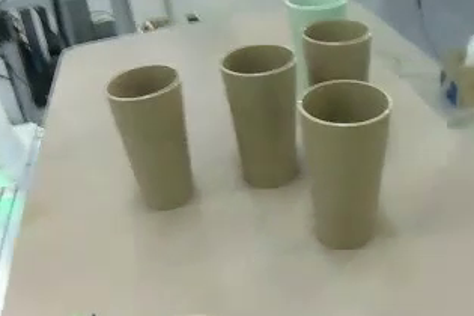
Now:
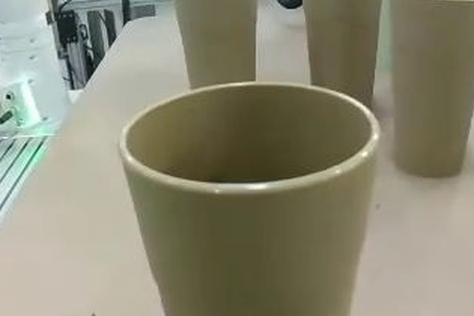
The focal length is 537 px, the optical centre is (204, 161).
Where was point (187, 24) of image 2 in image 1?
[123, 129]
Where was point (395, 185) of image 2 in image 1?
[313, 259]
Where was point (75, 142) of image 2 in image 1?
[41, 232]
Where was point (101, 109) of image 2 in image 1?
[56, 185]
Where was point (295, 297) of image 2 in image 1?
out of view
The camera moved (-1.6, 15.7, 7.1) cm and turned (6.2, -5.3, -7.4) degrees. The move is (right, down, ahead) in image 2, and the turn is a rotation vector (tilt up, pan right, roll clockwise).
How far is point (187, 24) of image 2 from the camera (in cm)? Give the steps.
In image 1: (123, 129)
Lens distortion: small
With the camera's turn undone = (123, 129) rotated by (-6.2, 5.3, 7.4) degrees = (174, 180)
Shift in y = 180 - 24 = 156 px
Pixels from centre = 180 - 161 = 19 px
Depth = (focal length × move down - pixels from centre × move ahead) / shift = (537 × 15.7 - 19 × 7.1) / 156 = (8430.9 - 134.9) / 156 = 8296 / 156 = 53.2 cm
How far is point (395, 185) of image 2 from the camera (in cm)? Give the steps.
In image 1: (313, 259)
Lens distortion: too large to triangulate
Estimated depth ≈ 44.4 cm
